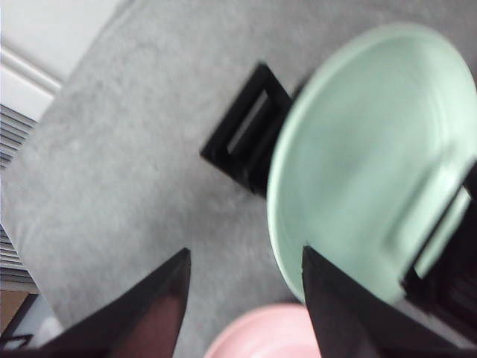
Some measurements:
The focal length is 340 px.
(1) Suppose you trimmed away the left half of the picture. Would most of the pale green plate at (376, 148) remain?
A) yes B) no
Solution: A)
(2) Scanning the photo from its left edge to its right, does the centre come before or after the pale green plate at (376, 148)?
A) before B) after
Solution: A)
